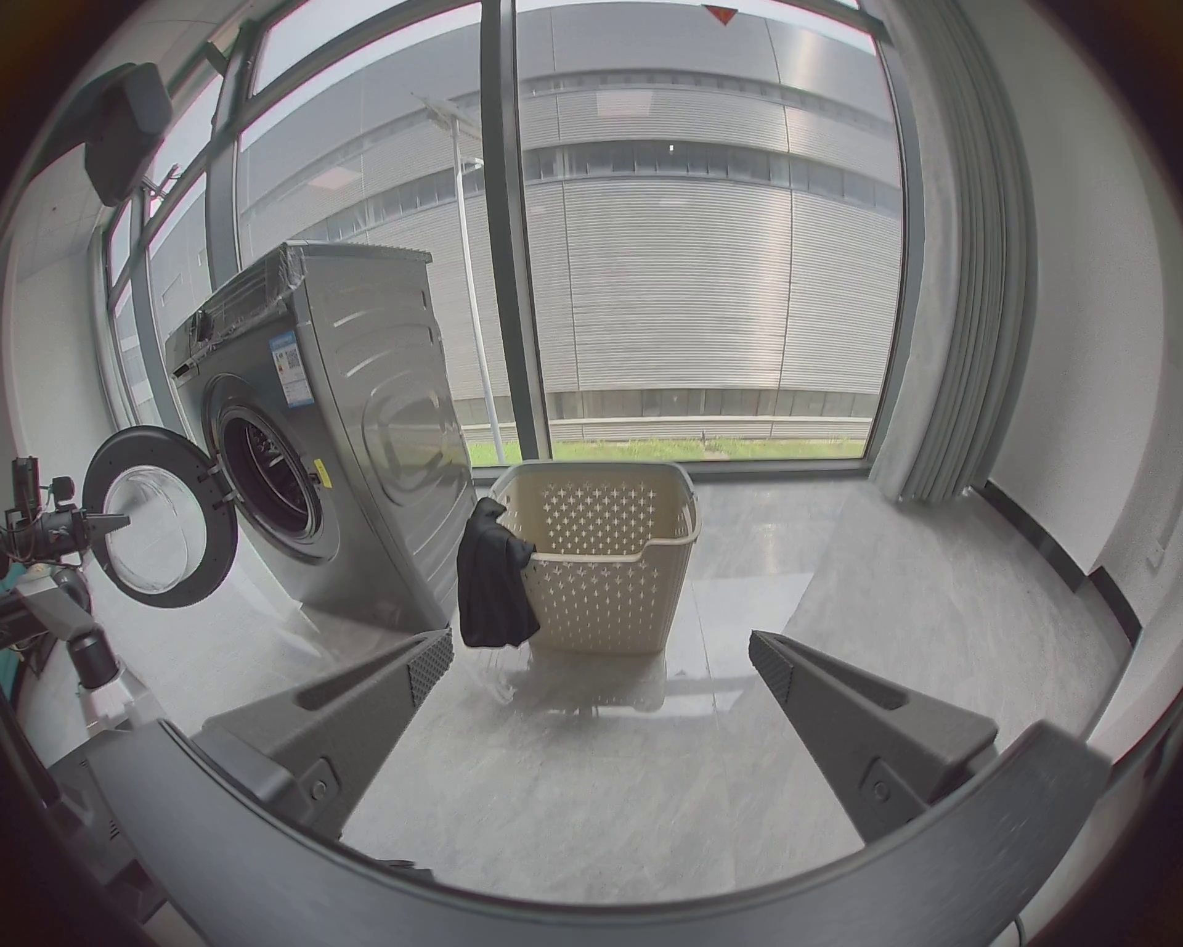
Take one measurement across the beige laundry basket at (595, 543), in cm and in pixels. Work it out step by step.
Real size ≈ 40.5 cm
Endpoints: (594, 651), (596, 461)
Size in the image = √((596 - 594)² + (651 - 461)²) = 190 px
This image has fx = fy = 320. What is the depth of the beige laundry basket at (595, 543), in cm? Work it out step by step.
Distance = focal length · real size / size in the image = 320 · 40.5 / 190 = 68.2 cm
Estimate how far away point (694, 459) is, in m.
1.275
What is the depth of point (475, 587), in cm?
49.2
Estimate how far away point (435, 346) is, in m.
0.676
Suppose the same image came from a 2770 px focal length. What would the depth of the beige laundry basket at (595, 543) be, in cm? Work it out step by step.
Distance = focal length · real size / size in the image = 2770 · 40.5 / 190 = 590.4 cm
